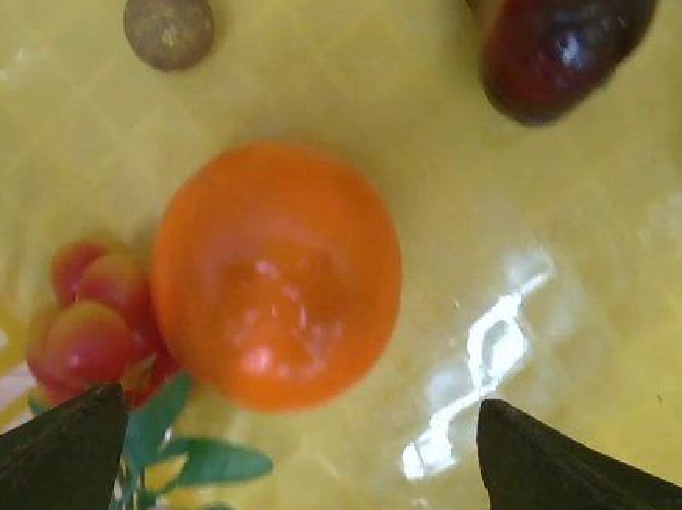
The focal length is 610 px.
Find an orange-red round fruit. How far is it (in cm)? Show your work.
Location: (277, 275)
Edge pixels: (276, 142), (276, 409)
Apparent size = 409 - 142 = 267 px
Actual size ≈ 8.0 cm
Depth = focal length · actual size / apparent size = 610 · 8.0 / 267 = 18.3 cm
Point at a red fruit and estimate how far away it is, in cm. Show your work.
Location: (75, 256)
Edge pixels: (54, 291), (88, 241)
Apparent size = √((88 - 54)² + (291 - 241)²) = 60 px
Actual size ≈ 2.1 cm
Depth = focal length · actual size / apparent size = 610 · 2.1 / 60 = 21.4 cm
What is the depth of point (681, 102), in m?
0.20
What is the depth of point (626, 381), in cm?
23.1
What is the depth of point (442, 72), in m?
0.20
